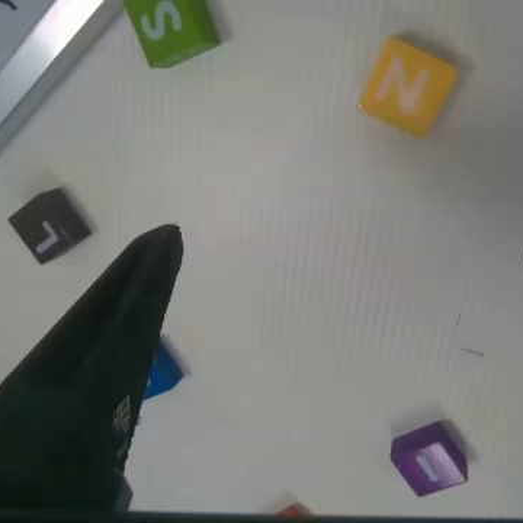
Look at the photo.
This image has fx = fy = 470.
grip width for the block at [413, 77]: 2.9 centimeters
